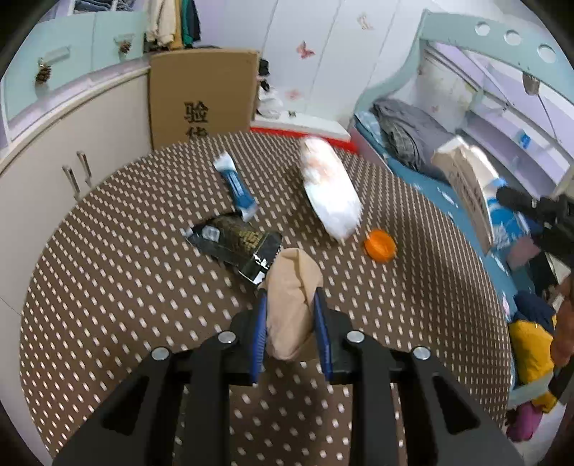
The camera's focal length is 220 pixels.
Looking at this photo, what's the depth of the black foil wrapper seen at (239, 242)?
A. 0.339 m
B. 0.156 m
B. 0.156 m
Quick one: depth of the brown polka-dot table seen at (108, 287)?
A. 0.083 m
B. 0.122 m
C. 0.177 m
B. 0.122 m
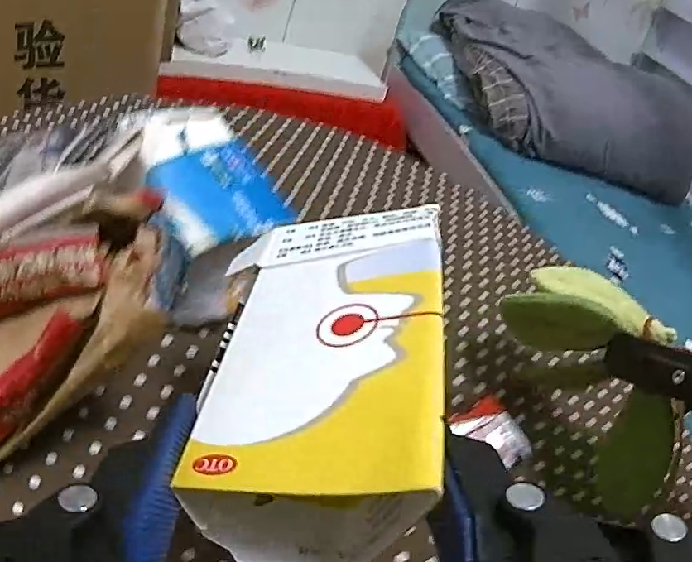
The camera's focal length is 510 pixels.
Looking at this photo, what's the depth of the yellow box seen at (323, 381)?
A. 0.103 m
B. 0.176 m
A. 0.103 m
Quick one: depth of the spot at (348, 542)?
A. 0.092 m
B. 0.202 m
A. 0.092 m
